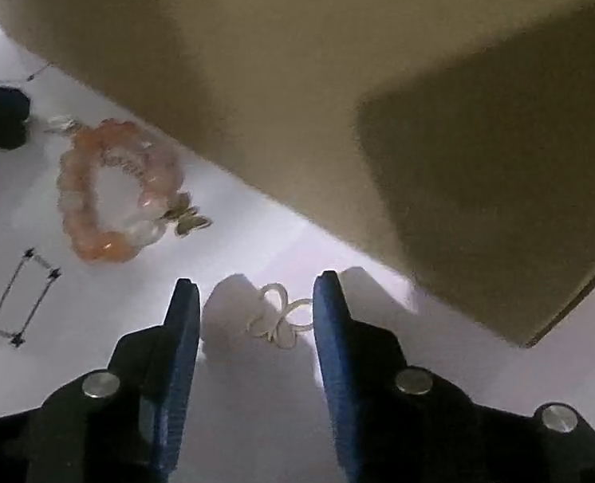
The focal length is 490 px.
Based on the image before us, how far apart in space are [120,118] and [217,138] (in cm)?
6.2

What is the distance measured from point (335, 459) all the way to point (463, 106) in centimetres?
8.8

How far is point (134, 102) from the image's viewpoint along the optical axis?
16.5 centimetres

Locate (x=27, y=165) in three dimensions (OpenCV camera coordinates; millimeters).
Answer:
(-109, -28, 175)

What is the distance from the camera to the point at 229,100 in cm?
11.4

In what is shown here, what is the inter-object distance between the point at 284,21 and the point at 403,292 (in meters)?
0.08

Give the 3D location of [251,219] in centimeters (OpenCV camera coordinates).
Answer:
(-1.4, -0.7, 14.9)

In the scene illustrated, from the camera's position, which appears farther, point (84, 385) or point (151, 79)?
point (151, 79)

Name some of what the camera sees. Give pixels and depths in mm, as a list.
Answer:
- slippery butterfly earring [280, 320]: 133 mm

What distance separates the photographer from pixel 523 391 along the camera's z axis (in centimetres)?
11.4

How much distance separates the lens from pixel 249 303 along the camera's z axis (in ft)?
0.45

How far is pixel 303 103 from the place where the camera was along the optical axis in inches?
3.74

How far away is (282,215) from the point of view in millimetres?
148

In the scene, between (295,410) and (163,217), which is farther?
(163,217)

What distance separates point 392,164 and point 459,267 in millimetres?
32

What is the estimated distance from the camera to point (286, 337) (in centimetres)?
13.1

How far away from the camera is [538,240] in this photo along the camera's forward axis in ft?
0.26

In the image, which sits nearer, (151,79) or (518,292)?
(518,292)
